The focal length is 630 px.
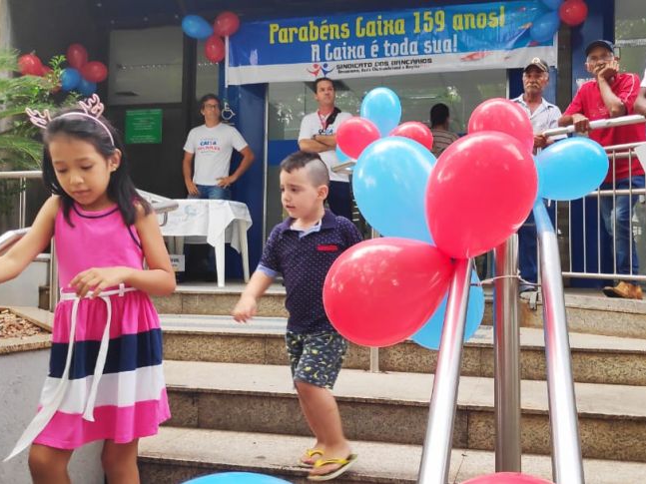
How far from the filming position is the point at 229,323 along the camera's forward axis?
434 centimetres

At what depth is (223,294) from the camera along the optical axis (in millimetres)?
4901

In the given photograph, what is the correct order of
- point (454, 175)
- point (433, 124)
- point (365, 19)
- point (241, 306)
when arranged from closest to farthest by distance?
1. point (454, 175)
2. point (241, 306)
3. point (433, 124)
4. point (365, 19)

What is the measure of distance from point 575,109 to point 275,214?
3.87 meters

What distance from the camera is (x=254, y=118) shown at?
740 centimetres

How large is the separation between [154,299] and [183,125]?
3363 millimetres

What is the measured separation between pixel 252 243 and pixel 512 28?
11.9ft

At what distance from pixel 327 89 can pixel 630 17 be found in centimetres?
342

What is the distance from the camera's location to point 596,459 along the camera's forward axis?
2.61 meters

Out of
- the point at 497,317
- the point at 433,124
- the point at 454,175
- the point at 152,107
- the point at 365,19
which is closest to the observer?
the point at 454,175

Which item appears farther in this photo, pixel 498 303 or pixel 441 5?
pixel 441 5

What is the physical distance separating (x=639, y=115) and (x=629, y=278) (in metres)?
1.08

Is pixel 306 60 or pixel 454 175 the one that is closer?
pixel 454 175

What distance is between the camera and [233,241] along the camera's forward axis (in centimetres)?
641

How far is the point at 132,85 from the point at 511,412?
764 cm

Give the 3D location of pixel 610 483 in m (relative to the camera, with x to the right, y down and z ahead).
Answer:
(1.07, 0.90, 2.32)

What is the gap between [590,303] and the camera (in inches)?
161

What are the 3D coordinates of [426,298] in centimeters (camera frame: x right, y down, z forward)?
(20, 11, 119)

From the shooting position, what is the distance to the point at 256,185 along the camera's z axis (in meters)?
7.38

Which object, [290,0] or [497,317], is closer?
[497,317]

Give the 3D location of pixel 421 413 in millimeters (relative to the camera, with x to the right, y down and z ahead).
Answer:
(437, 758, 2776)

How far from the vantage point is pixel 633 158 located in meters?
4.21

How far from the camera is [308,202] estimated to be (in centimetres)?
249
